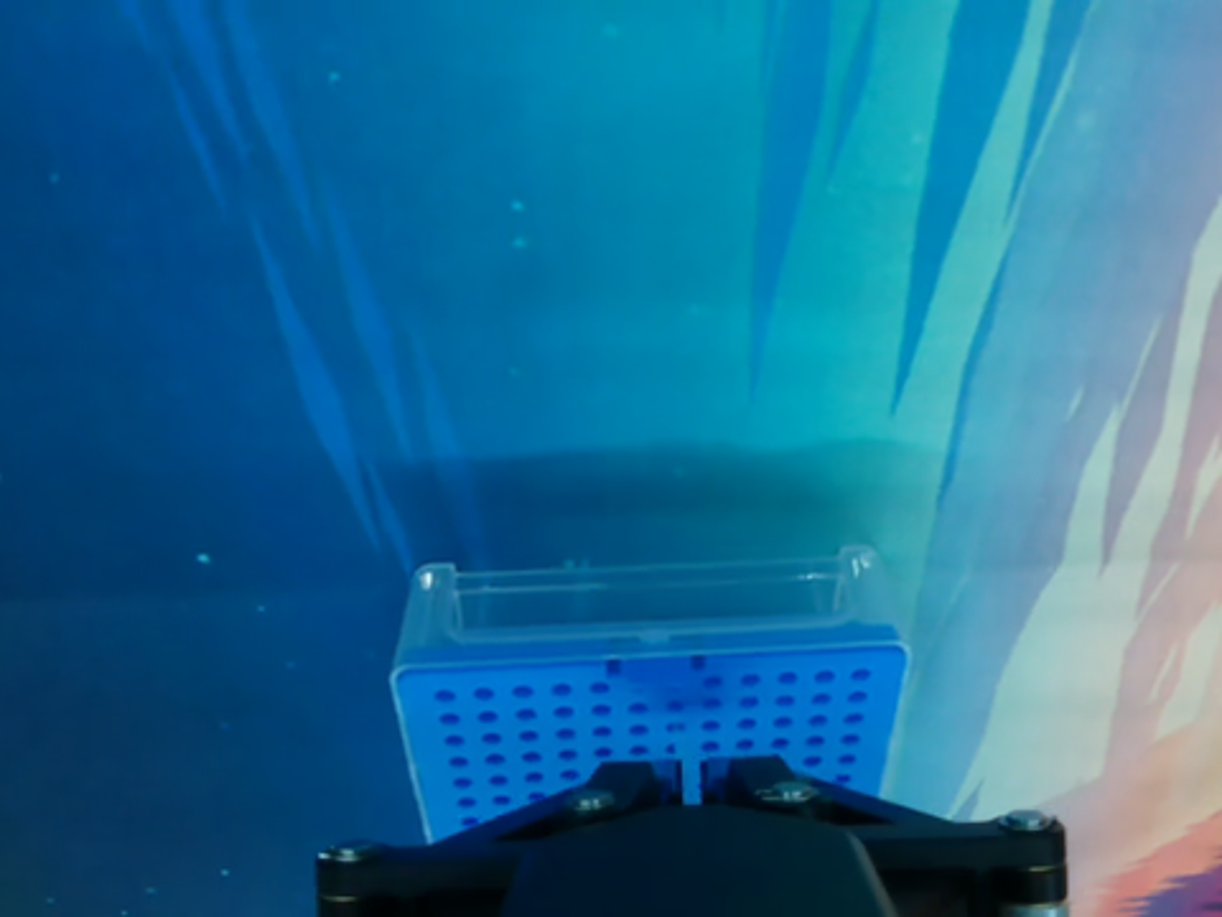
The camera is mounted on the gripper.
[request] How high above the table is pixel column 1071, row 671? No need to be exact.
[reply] Its height is 0 mm.
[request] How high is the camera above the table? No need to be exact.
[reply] It's 211 mm up.
